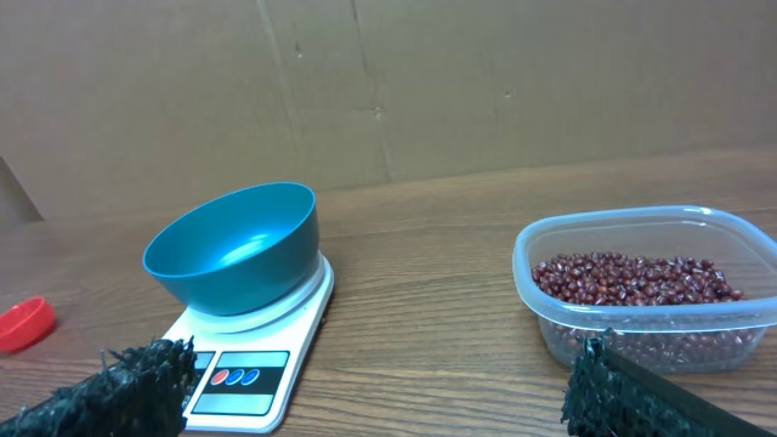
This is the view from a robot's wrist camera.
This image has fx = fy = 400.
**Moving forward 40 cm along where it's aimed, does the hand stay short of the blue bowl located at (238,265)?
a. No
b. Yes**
a.

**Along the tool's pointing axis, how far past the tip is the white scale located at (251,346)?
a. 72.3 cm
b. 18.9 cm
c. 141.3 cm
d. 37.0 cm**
b.

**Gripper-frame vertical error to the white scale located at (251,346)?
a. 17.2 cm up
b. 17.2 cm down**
b.

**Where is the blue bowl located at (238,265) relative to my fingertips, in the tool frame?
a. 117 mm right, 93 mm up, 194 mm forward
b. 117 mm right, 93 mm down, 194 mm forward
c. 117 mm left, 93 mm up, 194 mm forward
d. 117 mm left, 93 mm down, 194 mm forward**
d.

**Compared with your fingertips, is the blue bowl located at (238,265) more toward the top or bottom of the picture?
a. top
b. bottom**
a.

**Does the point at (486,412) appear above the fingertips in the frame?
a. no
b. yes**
a.

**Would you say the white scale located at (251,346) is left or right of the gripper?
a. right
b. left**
b.

